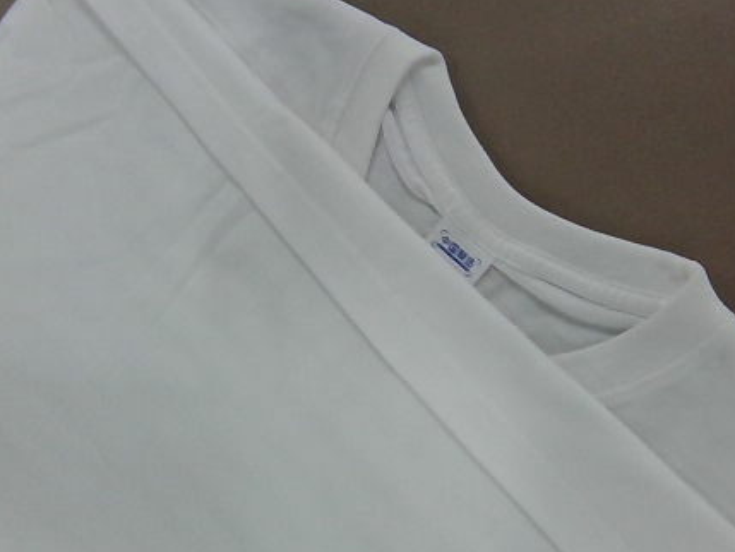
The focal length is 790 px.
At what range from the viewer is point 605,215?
12.90 inches

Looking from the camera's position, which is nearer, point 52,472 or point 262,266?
point 262,266

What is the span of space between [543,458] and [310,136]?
17.5 centimetres

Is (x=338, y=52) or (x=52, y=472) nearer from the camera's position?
(x=338, y=52)

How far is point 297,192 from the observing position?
0.364 m

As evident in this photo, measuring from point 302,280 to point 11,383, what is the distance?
0.170 meters

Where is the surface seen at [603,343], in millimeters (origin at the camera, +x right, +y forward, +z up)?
(97, 324, -28)

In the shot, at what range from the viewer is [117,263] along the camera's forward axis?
0.398 metres

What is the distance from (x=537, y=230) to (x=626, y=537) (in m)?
0.130

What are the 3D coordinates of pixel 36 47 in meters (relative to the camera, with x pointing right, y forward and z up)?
(-0.174, 0.424, 0.120)

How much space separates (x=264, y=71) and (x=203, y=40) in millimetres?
36

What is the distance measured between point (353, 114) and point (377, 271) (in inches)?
2.83

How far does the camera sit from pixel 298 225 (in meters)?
0.364

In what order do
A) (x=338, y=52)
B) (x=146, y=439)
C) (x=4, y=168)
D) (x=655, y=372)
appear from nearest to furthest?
(x=655, y=372) < (x=338, y=52) < (x=146, y=439) < (x=4, y=168)

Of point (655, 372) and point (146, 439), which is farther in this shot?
point (146, 439)

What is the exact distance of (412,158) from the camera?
350 millimetres

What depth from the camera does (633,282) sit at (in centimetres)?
31.9

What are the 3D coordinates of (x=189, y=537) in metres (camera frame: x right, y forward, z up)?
(-0.086, 0.378, -0.126)

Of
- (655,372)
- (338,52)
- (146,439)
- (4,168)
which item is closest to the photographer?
(655,372)

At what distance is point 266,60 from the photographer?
1.233 ft

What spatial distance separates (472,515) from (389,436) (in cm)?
4.9

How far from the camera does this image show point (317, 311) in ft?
1.192

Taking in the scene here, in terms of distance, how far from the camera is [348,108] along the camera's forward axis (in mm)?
360
